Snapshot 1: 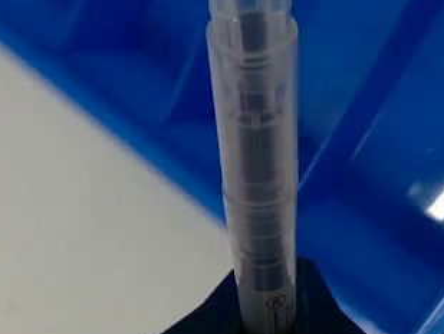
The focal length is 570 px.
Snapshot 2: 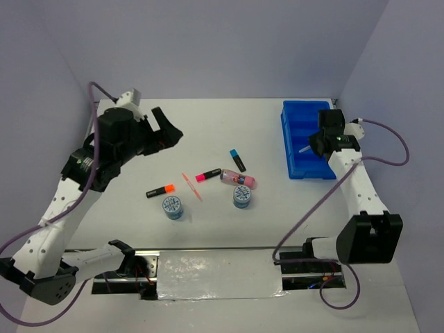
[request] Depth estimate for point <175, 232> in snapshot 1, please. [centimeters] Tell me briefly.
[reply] 39.7 cm, roughly.
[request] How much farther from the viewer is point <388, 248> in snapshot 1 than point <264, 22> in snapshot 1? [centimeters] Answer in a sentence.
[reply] Point <388, 248> in snapshot 1 is 21.4 cm farther back.
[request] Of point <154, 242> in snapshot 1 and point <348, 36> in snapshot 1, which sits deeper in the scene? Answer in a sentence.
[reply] Point <154, 242> in snapshot 1, it's more distant.
